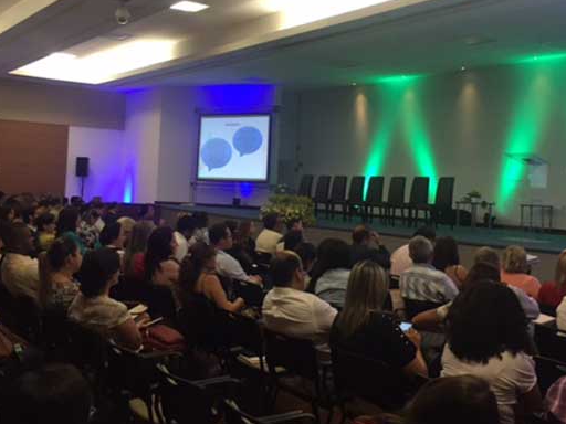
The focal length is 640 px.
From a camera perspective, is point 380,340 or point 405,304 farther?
point 405,304

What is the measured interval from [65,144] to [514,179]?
10.2 m

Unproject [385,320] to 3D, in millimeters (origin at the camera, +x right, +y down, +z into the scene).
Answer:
(490, 522, 3102)

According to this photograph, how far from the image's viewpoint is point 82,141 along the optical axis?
50.9 feet

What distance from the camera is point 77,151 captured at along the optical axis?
15485 millimetres

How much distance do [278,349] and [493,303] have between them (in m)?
1.25

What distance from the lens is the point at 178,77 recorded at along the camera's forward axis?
13.3 meters

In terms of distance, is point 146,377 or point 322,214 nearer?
point 146,377

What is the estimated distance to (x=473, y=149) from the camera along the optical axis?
494 inches

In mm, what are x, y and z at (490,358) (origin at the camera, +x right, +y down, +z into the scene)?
(848, 599, 2661)

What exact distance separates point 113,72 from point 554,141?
9153 mm

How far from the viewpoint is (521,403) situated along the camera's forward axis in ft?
9.06

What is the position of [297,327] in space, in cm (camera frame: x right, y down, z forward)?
(8, 65, 362)

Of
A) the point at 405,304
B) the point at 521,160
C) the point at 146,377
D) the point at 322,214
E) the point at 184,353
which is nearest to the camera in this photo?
the point at 146,377

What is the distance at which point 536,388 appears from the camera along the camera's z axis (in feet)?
8.99

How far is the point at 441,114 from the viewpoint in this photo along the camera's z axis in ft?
42.9

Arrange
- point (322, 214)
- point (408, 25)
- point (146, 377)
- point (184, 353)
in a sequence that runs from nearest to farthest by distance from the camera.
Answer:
point (146, 377) → point (184, 353) → point (408, 25) → point (322, 214)

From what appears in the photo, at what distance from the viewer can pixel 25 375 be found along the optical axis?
55.3 inches

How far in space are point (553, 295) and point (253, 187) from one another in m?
10.9

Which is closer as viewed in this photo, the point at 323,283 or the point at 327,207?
the point at 323,283

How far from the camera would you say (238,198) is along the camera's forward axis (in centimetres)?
1529

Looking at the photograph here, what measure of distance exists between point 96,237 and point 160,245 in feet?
10.6

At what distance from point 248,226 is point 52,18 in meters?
4.05
